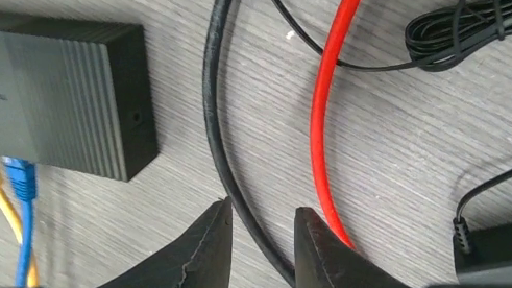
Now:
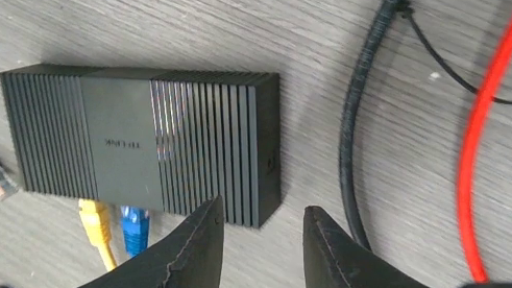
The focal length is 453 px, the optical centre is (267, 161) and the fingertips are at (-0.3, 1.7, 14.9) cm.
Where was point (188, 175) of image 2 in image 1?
[56, 129]
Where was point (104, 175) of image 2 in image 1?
out of view
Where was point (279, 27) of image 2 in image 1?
out of view
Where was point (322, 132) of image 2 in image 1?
[189, 85]
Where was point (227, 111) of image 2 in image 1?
[82, 68]
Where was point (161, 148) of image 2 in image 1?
[26, 102]
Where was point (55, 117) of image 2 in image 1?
out of view
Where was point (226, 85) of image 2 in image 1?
[78, 41]
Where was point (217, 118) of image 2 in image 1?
[74, 75]
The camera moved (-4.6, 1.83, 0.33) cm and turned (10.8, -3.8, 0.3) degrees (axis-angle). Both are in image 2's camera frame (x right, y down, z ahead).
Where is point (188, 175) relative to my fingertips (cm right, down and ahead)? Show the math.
In image 1: (56, 129)
Lens distortion: small
Corrected for the turn = (56, 129) rotated by (-10.8, 3.8, -0.3) degrees = (91, 215)
Disparity in x = 91 - 188 = -97 px
Pixels from centre = 91 - 267 = -176 px
Depth = (focal length × move right - pixels from centre × move ahead) / disparity = (453 × (-4.6) - (-176) × 0.33) / (-97) = (-2083.8 - (-58.08)) / (-97) = -2025.72 / (-97) = 20.9 cm
Right of the camera = (x - centre x) × depth / focal length = (188 - 267) × 20.9 / 453 = -3.6 cm
Down from the camera = (y - centre y) × depth / focal length = (175 - 161) × 20.9 / 453 = 0.6 cm
From the fingertips = (right, down, depth) - fingertips = (-3.6, 0.6, 20.9) - (-0.3, 1.7, 14.9) = (-3.3, -1.1, 6.0) cm
Is that point where the fingertips would close? no
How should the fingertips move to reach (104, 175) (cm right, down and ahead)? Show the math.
In image 1: out of view, so can't triangulate
Depth ≈ 22.3 cm
Right of the camera = (x - centre x) × depth / focal length = (104 - 267) × 22.3 / 453 = -8.0 cm
Down from the camera = (y - centre y) × depth / focal length = (175 - 161) × 22.3 / 453 = 0.7 cm
From the fingertips = (right, down, depth) - fingertips = (-8.0, 0.7, 22.3) - (-0.3, 1.7, 14.9) = (-7.7, -1.0, 7.4) cm
Is that point where the fingertips would close? no
